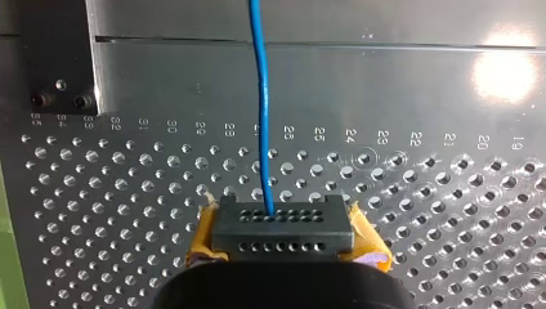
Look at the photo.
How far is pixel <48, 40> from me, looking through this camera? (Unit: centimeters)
approx. 25.4 cm
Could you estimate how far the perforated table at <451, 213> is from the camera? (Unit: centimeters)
approx. 25.7 cm
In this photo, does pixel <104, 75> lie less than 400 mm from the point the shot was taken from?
yes
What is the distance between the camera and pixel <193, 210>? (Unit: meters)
approx. 0.281 m
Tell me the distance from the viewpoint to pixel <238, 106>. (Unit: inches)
approx. 10.0 in
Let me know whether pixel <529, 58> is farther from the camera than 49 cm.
no
